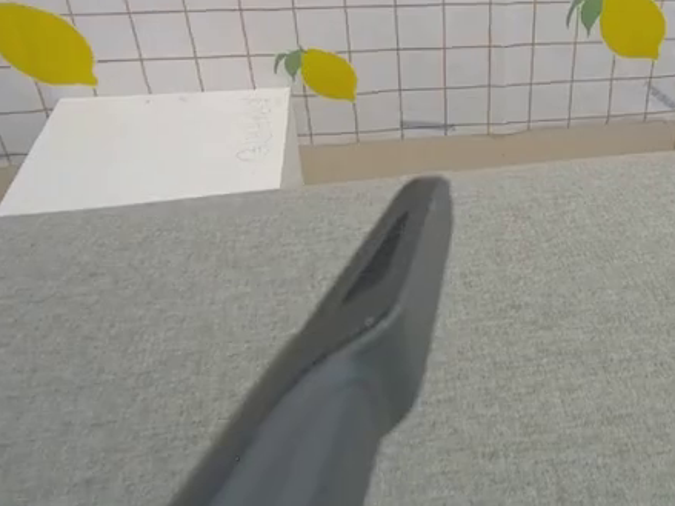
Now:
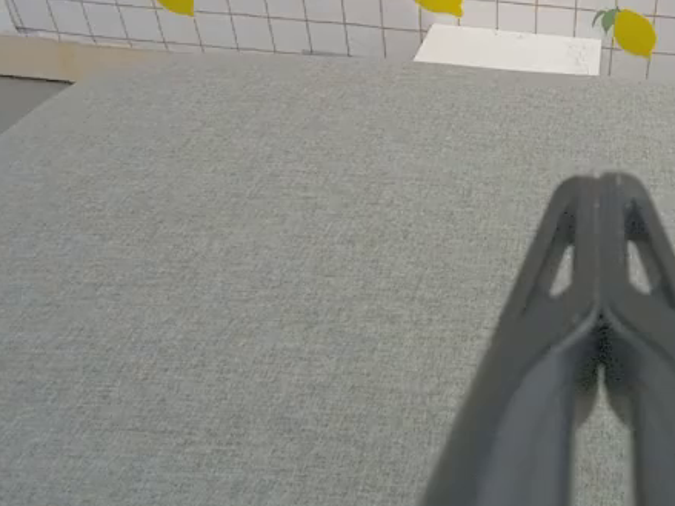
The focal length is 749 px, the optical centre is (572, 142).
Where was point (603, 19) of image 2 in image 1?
[286, 63]
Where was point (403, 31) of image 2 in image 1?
[20, 114]
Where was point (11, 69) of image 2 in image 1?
out of view
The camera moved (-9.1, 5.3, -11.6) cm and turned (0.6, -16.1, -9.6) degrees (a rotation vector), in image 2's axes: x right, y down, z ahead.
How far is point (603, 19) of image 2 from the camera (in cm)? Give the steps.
Same point in image 1: (286, 63)
Lens distortion: small
Corrected for the turn = (286, 63) rotated by (-0.6, 16.1, 9.6) degrees = (524, 49)
Disparity in x = 524 - 603 = -79 px
Pixels from centre = 524 - 572 = -48 px
Depth = (focal length * move right - pixels from centre * move ahead) / disparity = (749 * (-9.1) - (-48) * (-11.6)) / (-79) = (-6815.9 - 556.8) / (-79) = -7372.7 / (-79) = 93.3 cm
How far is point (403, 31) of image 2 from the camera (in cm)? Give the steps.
Same point in image 1: (20, 114)
Lens distortion: too large to triangulate
Depth by eye ≈ 97.6 cm
